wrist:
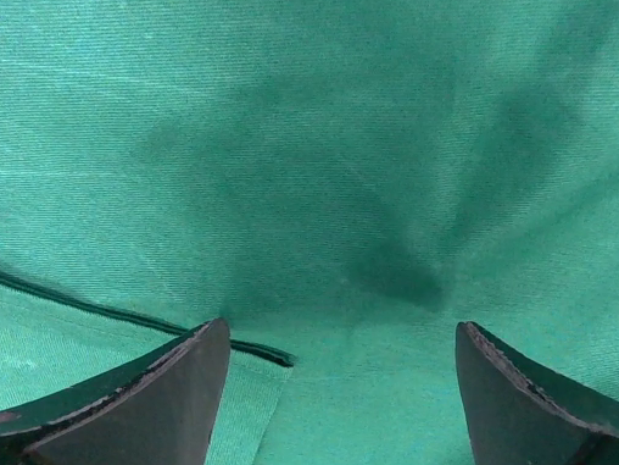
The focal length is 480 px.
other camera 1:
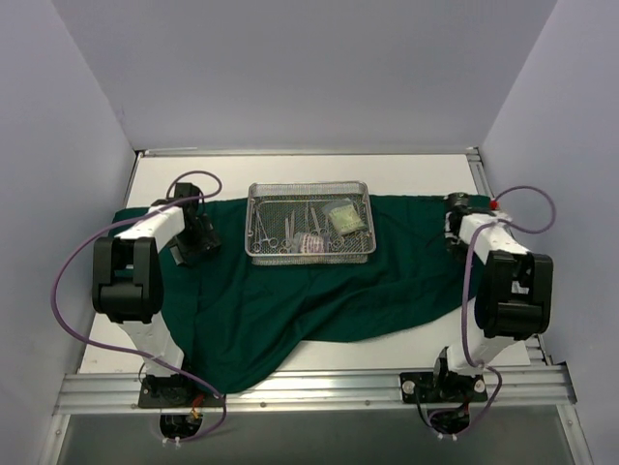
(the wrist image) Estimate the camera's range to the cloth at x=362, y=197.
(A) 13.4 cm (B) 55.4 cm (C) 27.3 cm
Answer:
A
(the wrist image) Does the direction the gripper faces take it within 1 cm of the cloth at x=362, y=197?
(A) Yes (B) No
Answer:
B
